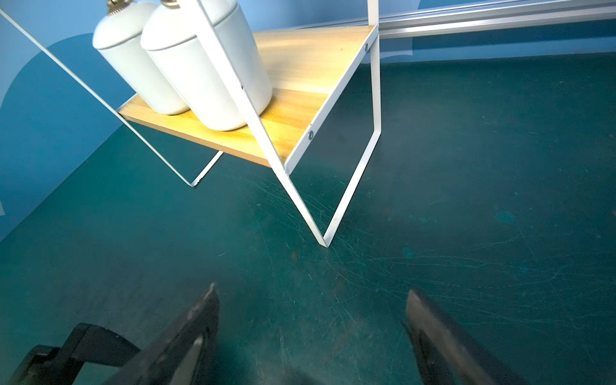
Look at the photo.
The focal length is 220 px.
1. What distance lies between the white canister near x=116, y=40 and the tips of the gripper? No need to be exact.
26 cm from the fingertips.
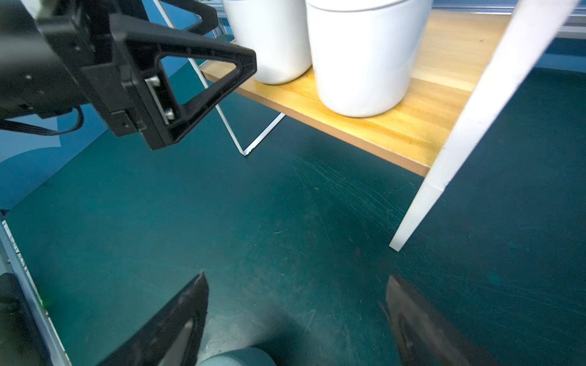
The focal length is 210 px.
2. What distance lies between the white canister near x=365, y=36 and the tips of the gripper? No need to be exact.
13 cm from the fingertips.
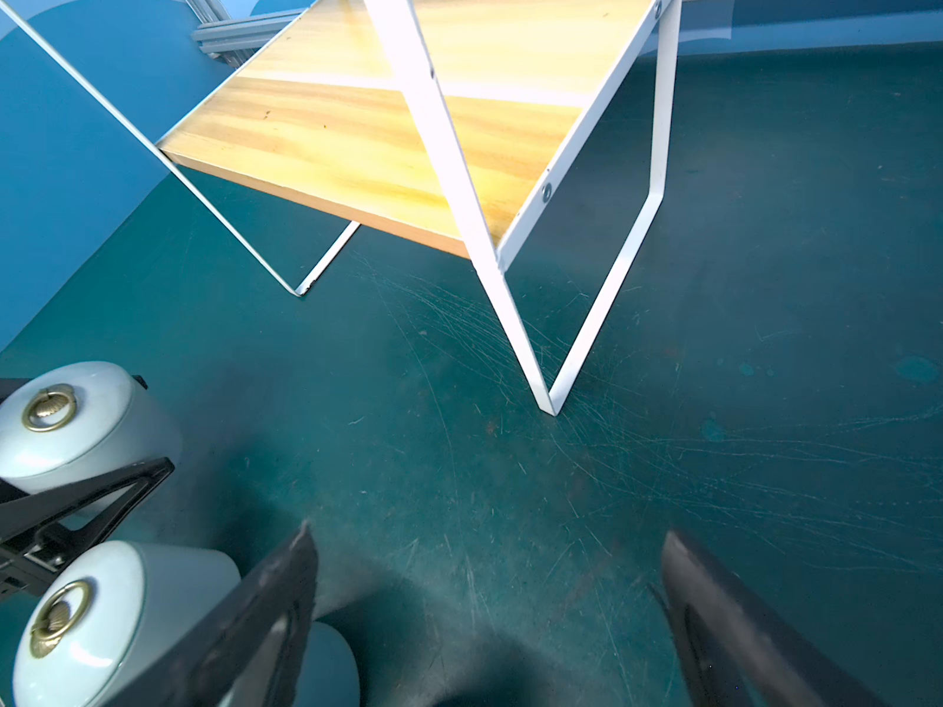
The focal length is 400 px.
3. What distance lies between the white canister near x=82, y=423 and the tips of the gripper? No need to be exact.
27 cm from the fingertips.
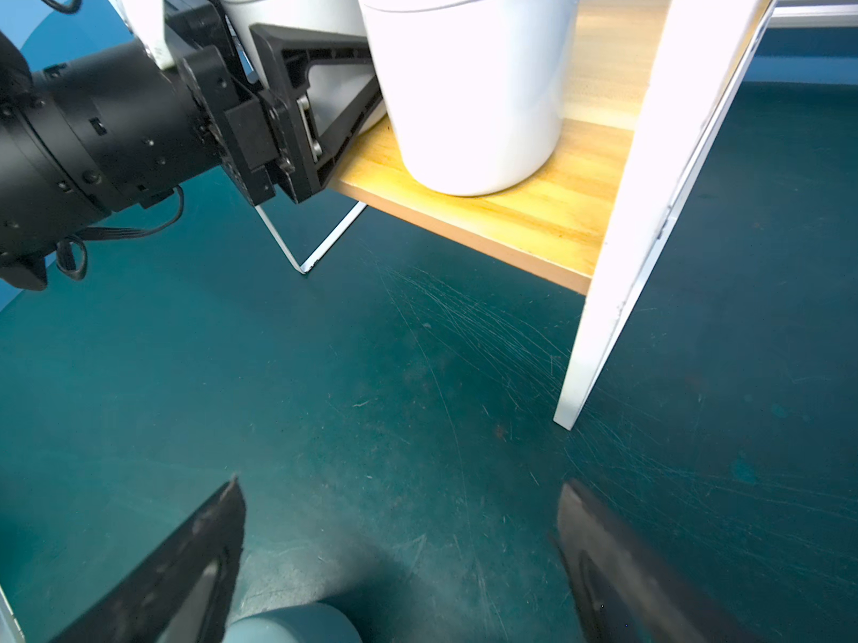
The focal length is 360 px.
4. What distance lies between the white canister near x=470, y=61 and the tips of the gripper? No need to be exact.
13 cm from the fingertips.
